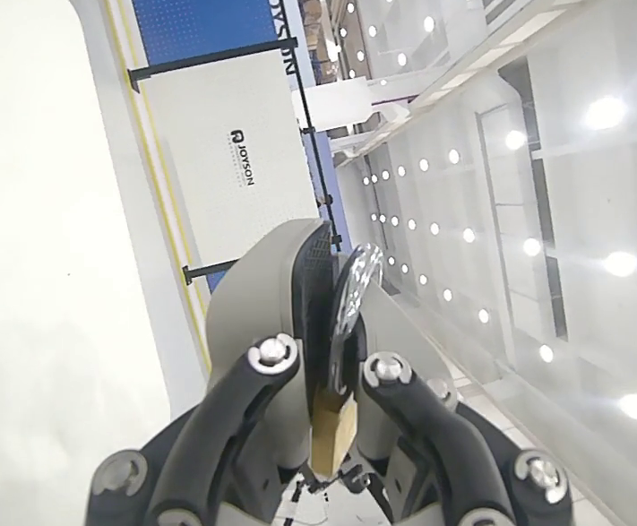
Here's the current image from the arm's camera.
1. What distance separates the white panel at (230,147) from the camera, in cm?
Depth: 295.3 centimetres.
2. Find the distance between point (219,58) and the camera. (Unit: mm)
2866 millimetres or so.
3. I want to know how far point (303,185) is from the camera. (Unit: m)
The camera is 3.003 metres from point (303,185).
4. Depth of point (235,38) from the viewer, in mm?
That's 2869 millimetres.
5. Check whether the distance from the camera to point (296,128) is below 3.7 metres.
Yep.
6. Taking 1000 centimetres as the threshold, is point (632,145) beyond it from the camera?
Nope.
